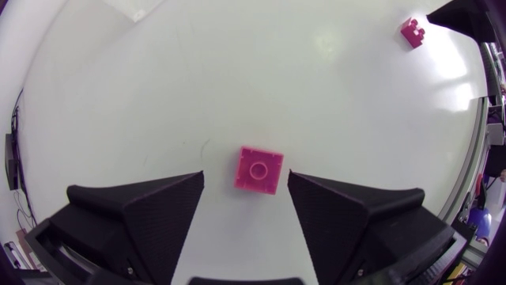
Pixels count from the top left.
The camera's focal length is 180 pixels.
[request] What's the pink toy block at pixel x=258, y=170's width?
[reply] about 3.2 cm
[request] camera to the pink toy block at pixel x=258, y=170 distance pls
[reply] about 13.0 cm
